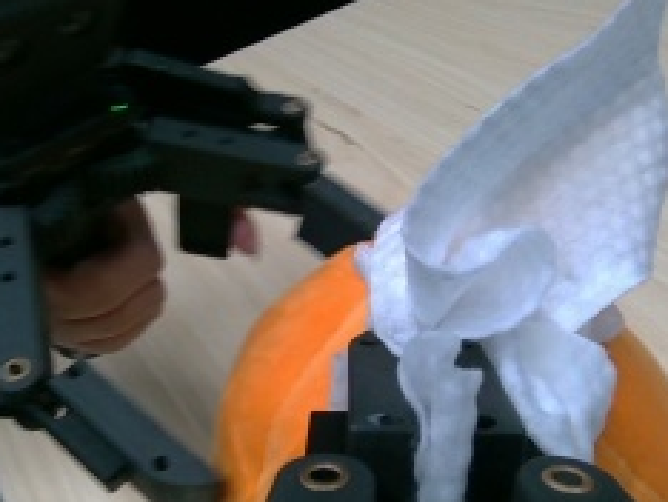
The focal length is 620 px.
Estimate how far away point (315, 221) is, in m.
0.17
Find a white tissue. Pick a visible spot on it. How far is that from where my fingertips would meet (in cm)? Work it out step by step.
Where the fingertips would meet: at (396, 378), depth: about 11.2 cm
White tissue: at (501, 263), depth: about 9.4 cm
Ahead = object depth - fingertip depth = 9.4 - 11.2 = -1.8 cm
Right of the fingertips: about 1.4 cm
Down from the fingertips: about -1.9 cm
Total distance = sqrt(ahead^2 + right^2 + down^2) = sqrt((-1.8)^2 + 1.4^2 + (-1.9)^2) = 3.0 cm
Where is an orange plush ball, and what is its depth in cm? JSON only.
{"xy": [252, 440], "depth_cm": 11.6}
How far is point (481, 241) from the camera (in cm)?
9.7
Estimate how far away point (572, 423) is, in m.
0.09
